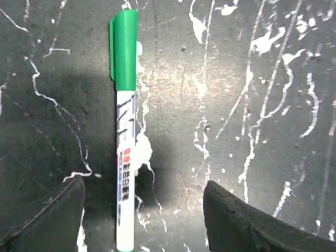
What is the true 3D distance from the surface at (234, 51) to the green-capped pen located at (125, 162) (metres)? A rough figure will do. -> 0.09 m
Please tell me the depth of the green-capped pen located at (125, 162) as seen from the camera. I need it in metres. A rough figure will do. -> 0.17 m
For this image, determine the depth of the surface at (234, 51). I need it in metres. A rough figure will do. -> 0.18 m
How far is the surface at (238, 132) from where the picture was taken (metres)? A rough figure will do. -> 0.19 m
